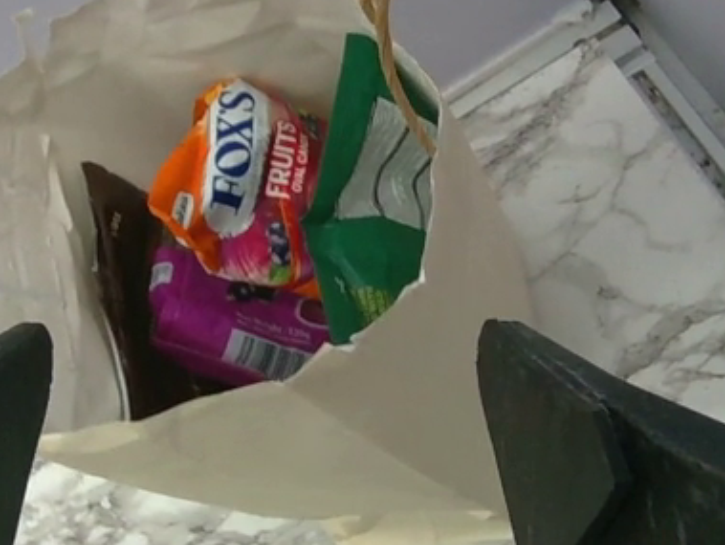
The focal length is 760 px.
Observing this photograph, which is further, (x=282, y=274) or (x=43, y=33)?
(x=43, y=33)

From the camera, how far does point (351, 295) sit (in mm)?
332

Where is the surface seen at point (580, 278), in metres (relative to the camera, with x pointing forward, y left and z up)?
(0.502, -0.140, -0.003)

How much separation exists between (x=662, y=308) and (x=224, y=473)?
308mm

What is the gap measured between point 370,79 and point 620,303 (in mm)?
240

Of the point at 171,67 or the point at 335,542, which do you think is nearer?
the point at 171,67

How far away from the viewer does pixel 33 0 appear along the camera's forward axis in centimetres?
42.3

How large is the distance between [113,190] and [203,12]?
0.430ft

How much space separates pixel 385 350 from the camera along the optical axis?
0.234 meters

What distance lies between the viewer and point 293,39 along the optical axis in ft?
1.237

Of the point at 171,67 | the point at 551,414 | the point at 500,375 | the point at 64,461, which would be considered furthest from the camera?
the point at 171,67

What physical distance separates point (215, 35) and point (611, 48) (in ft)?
1.056

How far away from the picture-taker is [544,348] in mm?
127

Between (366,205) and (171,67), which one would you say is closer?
(366,205)

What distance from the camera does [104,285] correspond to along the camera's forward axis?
1.258 ft

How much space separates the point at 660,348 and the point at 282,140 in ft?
0.848

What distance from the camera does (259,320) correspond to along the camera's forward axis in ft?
1.306

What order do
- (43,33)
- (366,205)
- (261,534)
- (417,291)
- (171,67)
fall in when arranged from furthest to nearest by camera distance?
1. (261,534)
2. (43,33)
3. (171,67)
4. (366,205)
5. (417,291)

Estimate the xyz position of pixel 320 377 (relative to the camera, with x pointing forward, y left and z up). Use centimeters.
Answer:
(22.9, 1.3, -3.2)

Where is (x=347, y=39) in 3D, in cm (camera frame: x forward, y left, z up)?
(33.6, 0.7, 10.5)

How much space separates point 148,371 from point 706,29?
400mm

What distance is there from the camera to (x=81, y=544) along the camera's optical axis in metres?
0.612

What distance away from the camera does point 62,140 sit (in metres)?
0.409
